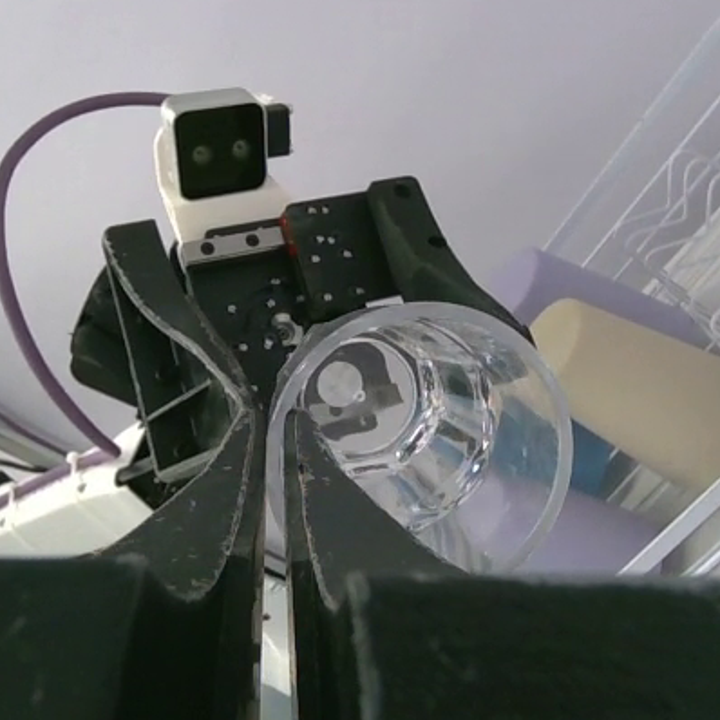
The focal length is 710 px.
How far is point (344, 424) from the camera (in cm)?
20.0
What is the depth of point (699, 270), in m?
0.571
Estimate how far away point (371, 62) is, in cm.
62.4
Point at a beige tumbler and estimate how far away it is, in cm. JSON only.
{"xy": [677, 406], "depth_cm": 40.8}
